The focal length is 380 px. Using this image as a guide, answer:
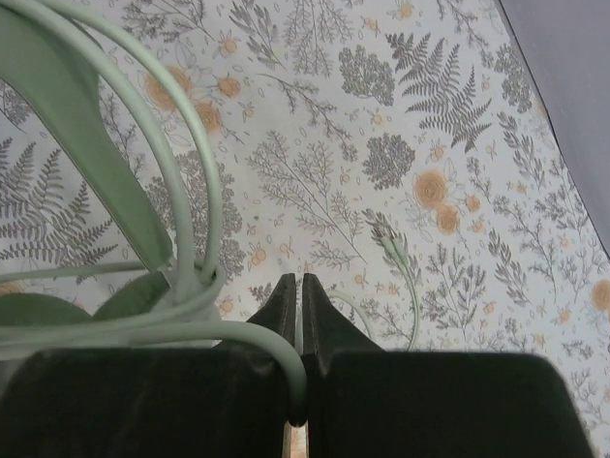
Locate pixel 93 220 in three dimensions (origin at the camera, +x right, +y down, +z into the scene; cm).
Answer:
(-19.0, -0.8, 33.9)

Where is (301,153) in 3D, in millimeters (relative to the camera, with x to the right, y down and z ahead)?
(-3, -76, 385)

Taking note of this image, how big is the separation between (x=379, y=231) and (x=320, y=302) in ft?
1.02

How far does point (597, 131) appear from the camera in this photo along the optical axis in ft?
1.43

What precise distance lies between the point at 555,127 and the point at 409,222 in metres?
0.23

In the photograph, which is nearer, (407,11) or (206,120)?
(206,120)

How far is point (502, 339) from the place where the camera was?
45.6cm

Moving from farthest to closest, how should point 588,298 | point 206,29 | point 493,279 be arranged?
point 588,298 → point 493,279 → point 206,29

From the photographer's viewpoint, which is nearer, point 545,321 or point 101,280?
point 101,280

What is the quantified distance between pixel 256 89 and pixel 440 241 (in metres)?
0.26

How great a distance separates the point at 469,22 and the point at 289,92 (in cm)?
22.8

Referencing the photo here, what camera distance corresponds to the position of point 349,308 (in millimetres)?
405

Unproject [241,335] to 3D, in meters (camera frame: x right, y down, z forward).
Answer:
(-0.014, 0.024, 0.084)

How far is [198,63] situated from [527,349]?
19.53 inches

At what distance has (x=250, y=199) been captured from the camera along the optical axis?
1.226ft

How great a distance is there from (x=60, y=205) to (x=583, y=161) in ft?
1.90

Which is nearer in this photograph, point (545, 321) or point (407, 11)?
point (407, 11)

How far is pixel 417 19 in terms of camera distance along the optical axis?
16.16 inches

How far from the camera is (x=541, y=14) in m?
0.42

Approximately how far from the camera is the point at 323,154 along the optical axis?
0.39 metres

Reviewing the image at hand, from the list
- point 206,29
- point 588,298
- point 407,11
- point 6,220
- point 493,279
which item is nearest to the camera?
point 6,220

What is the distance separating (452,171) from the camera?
1.407ft

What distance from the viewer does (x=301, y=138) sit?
1.259 feet
